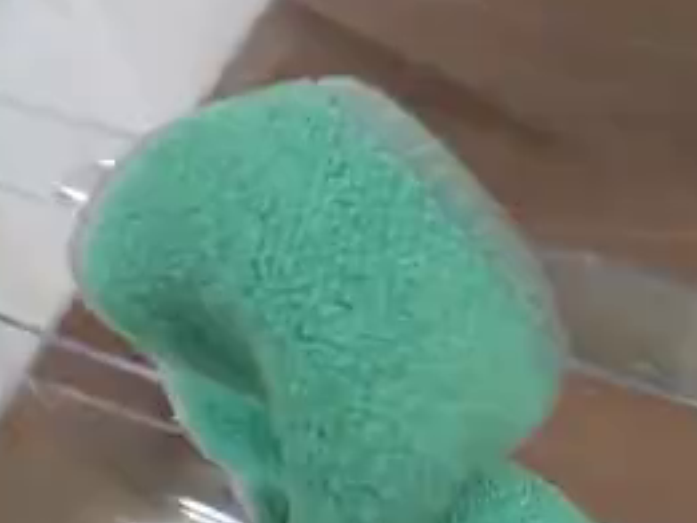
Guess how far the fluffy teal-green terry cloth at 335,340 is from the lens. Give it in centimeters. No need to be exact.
Approx. 12 centimeters.

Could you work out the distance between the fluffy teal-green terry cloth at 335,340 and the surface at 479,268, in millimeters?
Approx. 20 millimeters.

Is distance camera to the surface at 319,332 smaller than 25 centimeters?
Yes.

